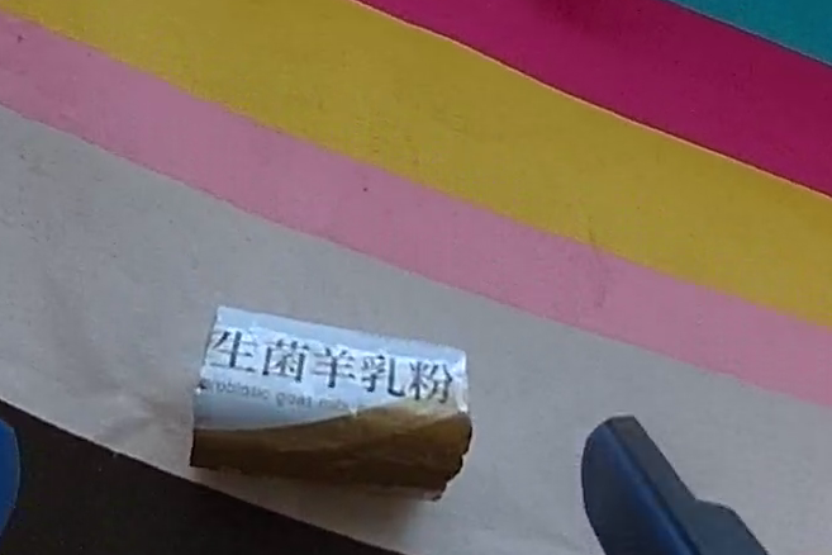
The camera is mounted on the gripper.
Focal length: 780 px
Express, in the camera's frame, the shift needed to bring the small gold packet near (333, 406) to the location of the striped cloth near (165, 23): left/right, up/down, forward/back.
Left by 3.9 cm / up by 7.6 cm / forward by 7.1 cm
Quick check: is the small gold packet less than 4 cm wide? Yes or no?
Yes
